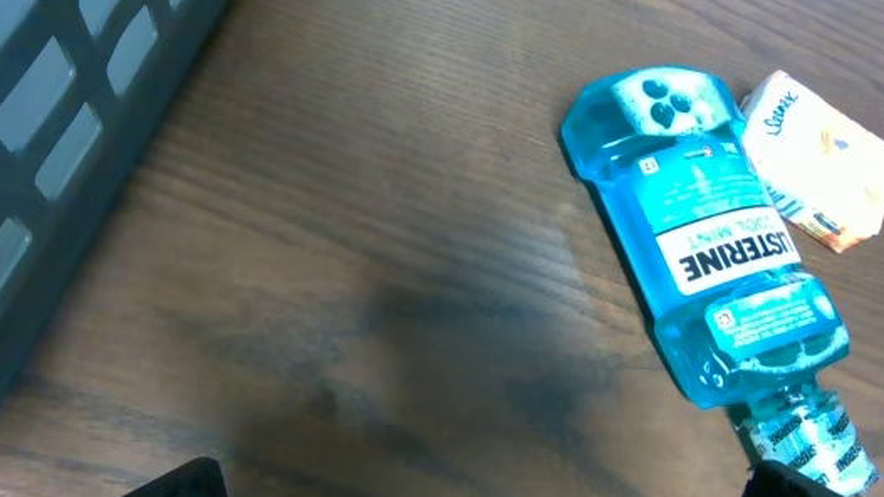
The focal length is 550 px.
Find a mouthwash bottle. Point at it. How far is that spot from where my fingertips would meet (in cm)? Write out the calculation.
Where the fingertips would meet: pixel (474, 491), depth ≈ 9.5 cm
Mouthwash bottle: pixel (750, 331), depth ≈ 18.6 cm
Ahead = object depth − fingertip depth = 18.6 − 9.5 = 9.1 cm
Right of the fingertips ≈ 9.4 cm
Down from the fingertips ≈ -2.2 cm
Total distance = √(ahead² + right² + down²) = √(9.1² + 9.4² + (-2.2)²) = 13.3 cm
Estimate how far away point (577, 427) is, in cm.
19.9
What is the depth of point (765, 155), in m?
0.230
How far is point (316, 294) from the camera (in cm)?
19.4
